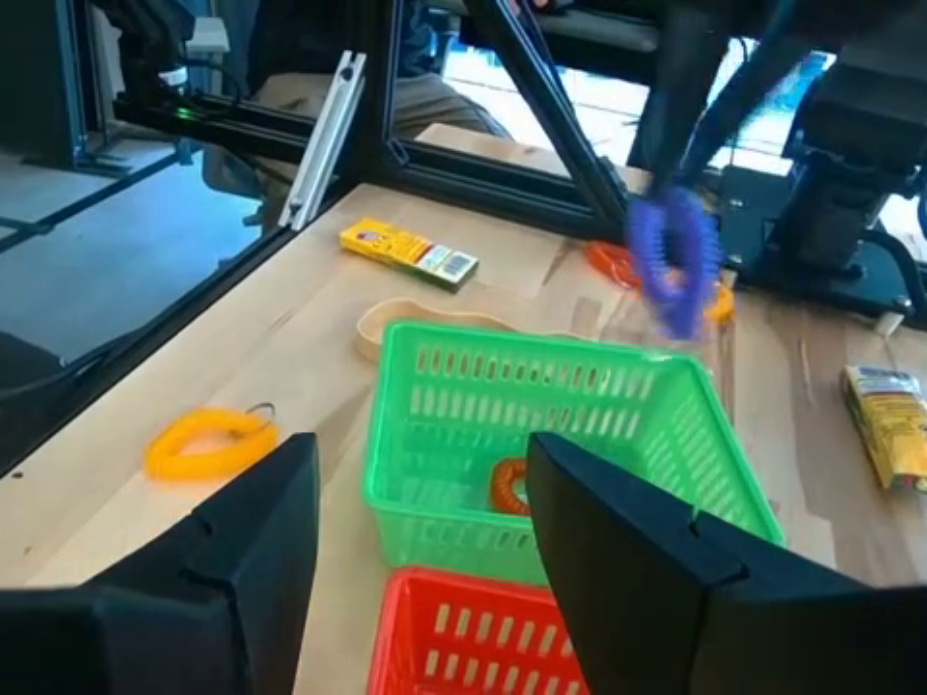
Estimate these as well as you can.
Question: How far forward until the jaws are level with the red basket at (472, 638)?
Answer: 7 cm

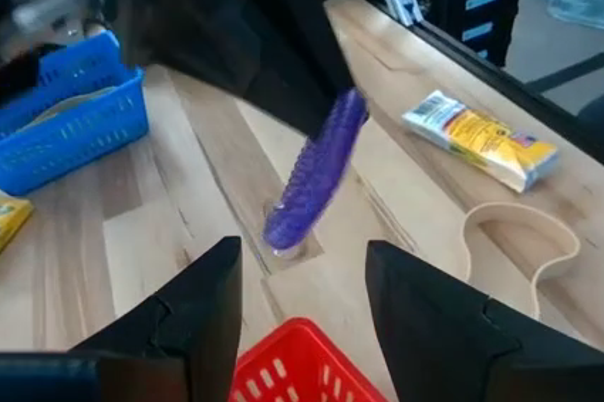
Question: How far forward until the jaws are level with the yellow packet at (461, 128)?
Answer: 20 cm

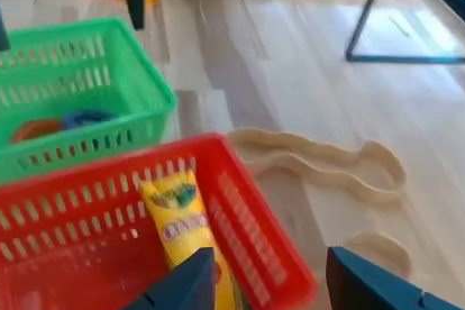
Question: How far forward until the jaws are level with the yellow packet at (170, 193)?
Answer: 10 cm

